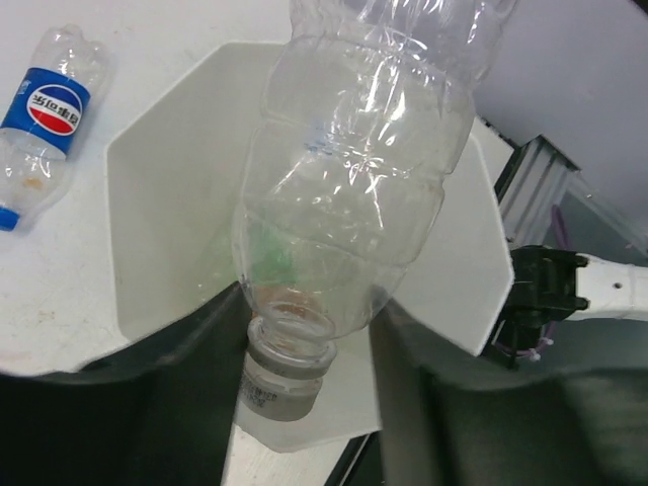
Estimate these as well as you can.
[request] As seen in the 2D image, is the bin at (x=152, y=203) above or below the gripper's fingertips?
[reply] The bin at (x=152, y=203) appears above the gripper's fingertips in the 2D image.
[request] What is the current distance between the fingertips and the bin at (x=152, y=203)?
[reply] It's 4.9 inches.
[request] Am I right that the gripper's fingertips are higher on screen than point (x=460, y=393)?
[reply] Yes.
